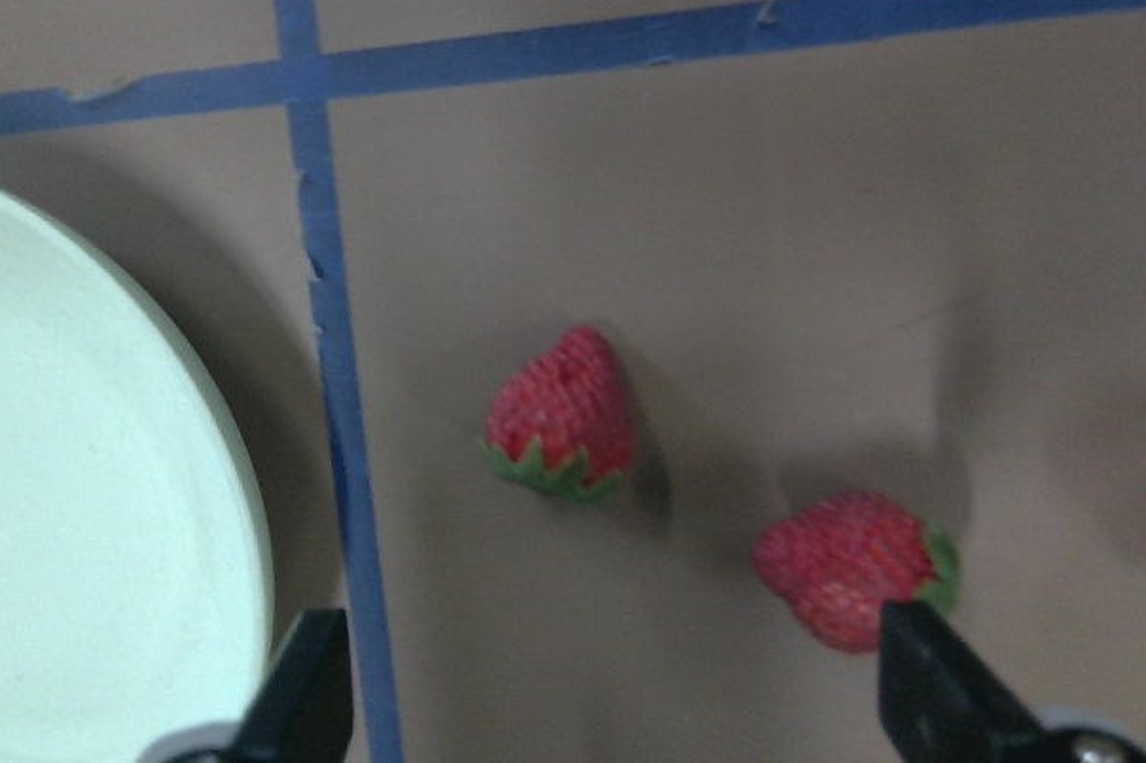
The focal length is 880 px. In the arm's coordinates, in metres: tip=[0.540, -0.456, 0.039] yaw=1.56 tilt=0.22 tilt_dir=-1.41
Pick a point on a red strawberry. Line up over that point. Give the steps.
Red strawberry: pixel (853, 553)
Where the gripper would land: (638, 532)
Gap right in the image ≈ 0.044 m
Gap up in the image ≈ 0.009 m (measured in the arm's xy plane; from this camera angle, the point appears below the landing spot)
Image right, in the arm's axes = (cos(yaw), sin(yaw)) = (cos(1.56), sin(1.56)) = (0.011, 1.000)
Image up, in the arm's axes = (-sin(yaw), cos(yaw)) = (-1.000, 0.011)
Move = gap right × image right + gap up × image up = 0.044 × (0.011, 1.000) + 0.009 × (-1.000, 0.011) = (-0.009, 0.044) m
New position = tip + move = (0.540, -0.456) + (-0.009, 0.044) = (0.531, -0.412) m
Distance to move = √((-0.009)² + 0.044²) = 0.045 m
Lined up before moving (within 0.02 m)? 0.045 ≥ 0.02, so no
